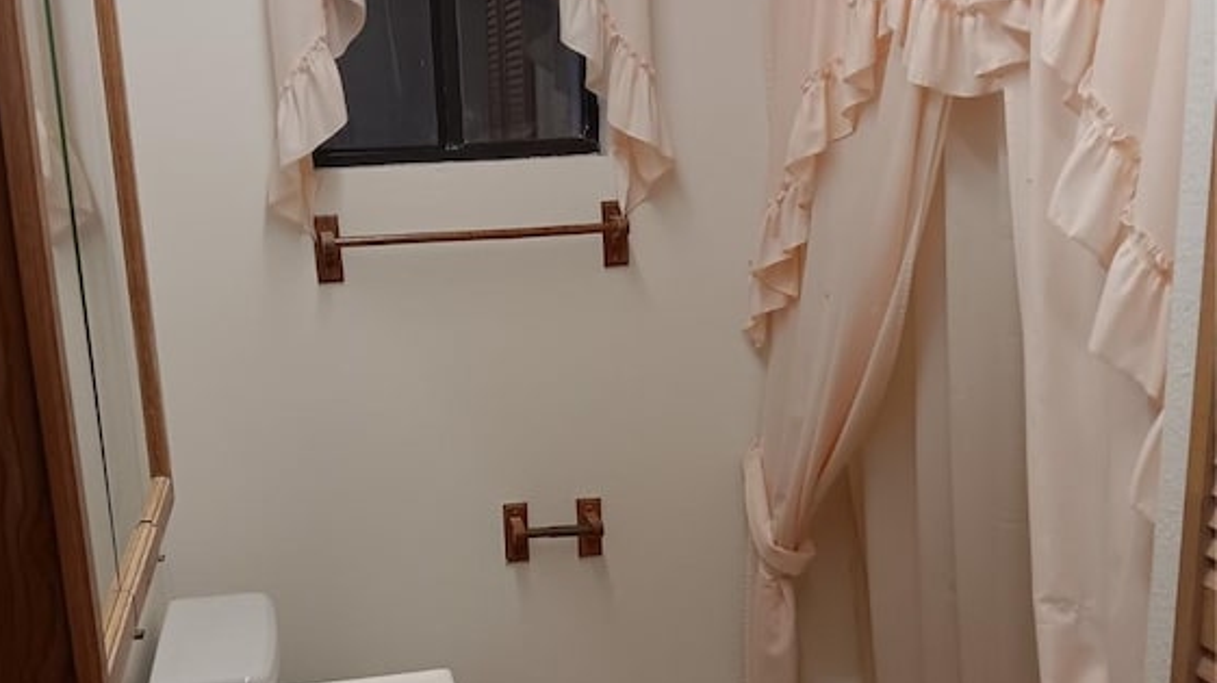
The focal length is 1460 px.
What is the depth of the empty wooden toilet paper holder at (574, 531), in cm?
306.6
